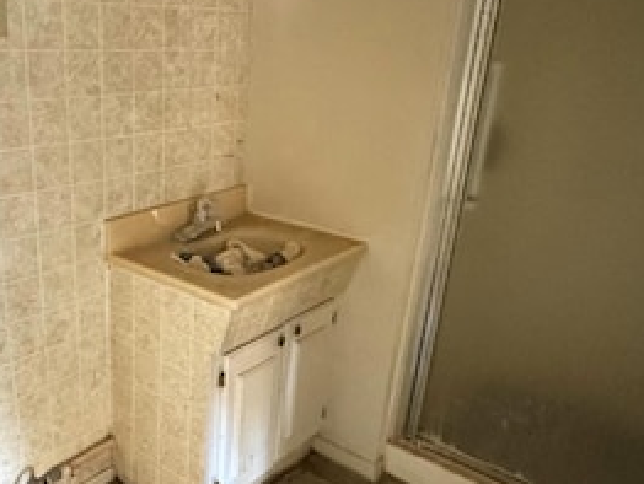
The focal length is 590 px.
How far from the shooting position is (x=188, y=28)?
190 centimetres

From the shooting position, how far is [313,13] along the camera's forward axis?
6.72 feet

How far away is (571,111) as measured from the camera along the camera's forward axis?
201 centimetres

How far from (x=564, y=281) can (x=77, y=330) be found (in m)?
1.52

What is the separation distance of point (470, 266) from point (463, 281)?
0.18 ft

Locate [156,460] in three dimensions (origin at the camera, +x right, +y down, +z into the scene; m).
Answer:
(-0.55, 0.72, 1.83)

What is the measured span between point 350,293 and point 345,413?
466 millimetres

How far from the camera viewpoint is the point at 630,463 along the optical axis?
6.93ft

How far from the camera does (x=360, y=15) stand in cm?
198

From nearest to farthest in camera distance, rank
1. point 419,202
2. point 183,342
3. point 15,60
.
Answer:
point 15,60
point 183,342
point 419,202

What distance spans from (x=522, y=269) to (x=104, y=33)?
4.87 feet

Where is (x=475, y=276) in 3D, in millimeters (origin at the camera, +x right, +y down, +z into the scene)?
(452, 124, 2186)

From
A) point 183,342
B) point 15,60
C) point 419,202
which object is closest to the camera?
point 15,60

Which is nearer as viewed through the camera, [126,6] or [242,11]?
[126,6]

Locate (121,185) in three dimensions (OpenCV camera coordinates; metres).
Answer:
(-0.64, -0.18, 1.78)

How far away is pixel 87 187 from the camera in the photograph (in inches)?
65.5

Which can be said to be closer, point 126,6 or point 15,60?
point 15,60

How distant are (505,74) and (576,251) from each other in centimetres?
57

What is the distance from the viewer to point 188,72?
6.36 feet

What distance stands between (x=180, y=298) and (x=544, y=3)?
52.8 inches

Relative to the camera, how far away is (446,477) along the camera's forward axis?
86.3 inches

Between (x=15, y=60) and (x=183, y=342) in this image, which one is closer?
(x=15, y=60)

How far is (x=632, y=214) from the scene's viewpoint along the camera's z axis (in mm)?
1989
